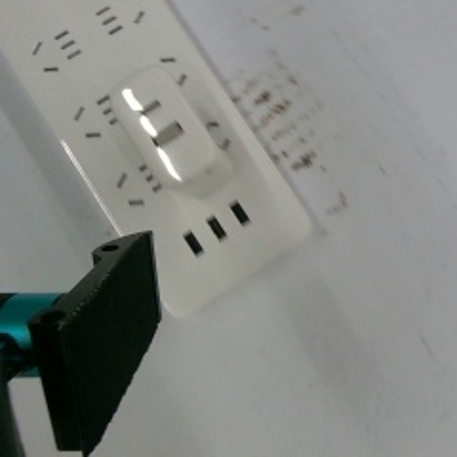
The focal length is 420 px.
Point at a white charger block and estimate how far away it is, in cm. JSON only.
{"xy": [160, 147], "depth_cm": 21.1}
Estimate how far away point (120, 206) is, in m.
0.210
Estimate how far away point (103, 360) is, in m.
0.075
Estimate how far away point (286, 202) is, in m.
0.214
